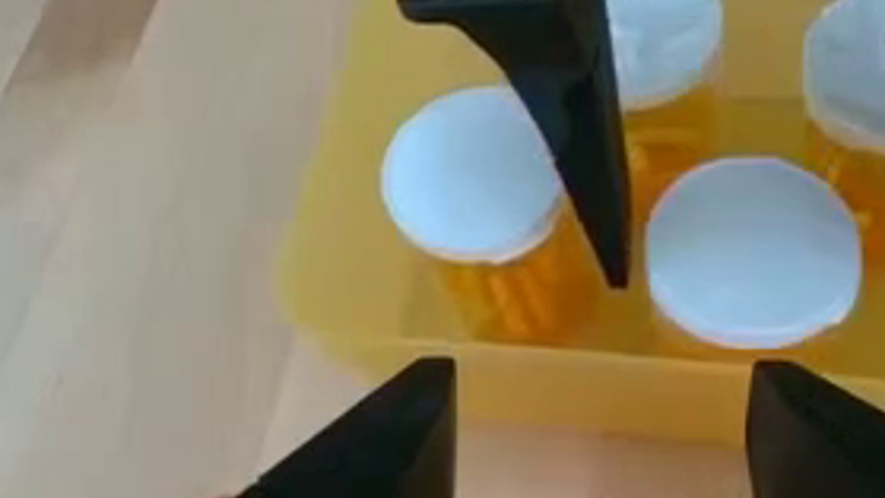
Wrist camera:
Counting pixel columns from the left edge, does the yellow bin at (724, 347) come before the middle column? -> no
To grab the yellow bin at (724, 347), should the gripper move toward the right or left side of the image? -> right
